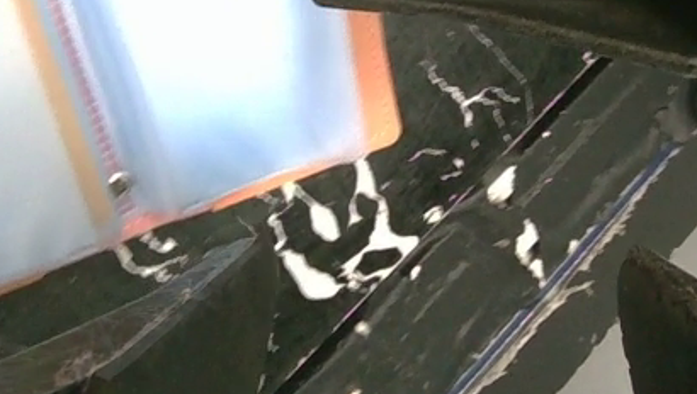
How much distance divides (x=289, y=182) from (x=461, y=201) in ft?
0.229

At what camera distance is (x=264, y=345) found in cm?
14.9

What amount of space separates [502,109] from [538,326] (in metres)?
0.104

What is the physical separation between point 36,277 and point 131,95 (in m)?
0.051

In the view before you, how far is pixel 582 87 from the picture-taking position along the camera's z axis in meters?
0.273

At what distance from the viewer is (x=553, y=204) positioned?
0.286m

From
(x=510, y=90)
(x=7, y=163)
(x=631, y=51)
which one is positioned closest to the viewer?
(x=631, y=51)

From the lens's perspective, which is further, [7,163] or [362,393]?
[362,393]

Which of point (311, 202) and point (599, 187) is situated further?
point (599, 187)

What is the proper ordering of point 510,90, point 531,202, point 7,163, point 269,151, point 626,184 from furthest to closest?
point 626,184 → point 531,202 → point 510,90 → point 269,151 → point 7,163

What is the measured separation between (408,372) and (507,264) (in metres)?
0.056

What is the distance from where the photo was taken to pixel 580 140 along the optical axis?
0.281 meters

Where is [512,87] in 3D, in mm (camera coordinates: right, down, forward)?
(58, -38, 252)

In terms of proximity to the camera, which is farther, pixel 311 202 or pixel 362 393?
pixel 362 393

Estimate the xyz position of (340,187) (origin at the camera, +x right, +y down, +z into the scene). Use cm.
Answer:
(-0.2, -0.3, 23.0)

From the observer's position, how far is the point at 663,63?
117 millimetres

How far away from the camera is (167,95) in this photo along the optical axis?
189 mm

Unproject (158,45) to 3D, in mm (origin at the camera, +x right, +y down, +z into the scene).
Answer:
(-45, -37, 184)

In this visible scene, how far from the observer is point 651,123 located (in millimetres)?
301

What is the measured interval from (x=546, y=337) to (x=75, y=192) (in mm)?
205

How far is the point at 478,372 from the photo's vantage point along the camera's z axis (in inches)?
11.67

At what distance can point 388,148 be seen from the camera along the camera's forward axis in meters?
0.234

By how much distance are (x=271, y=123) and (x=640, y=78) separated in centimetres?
16.4
